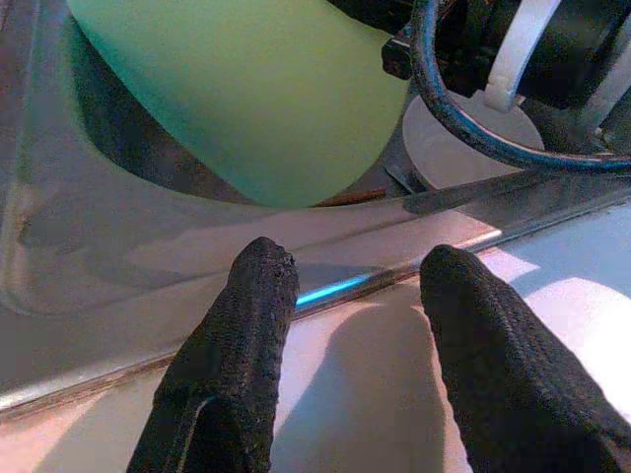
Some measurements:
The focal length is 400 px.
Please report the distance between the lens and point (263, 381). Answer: about 6.5 cm
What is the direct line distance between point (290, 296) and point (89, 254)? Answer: about 7.1 cm
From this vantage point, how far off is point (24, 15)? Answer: about 22.9 cm
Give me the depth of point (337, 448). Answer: about 9.2 cm
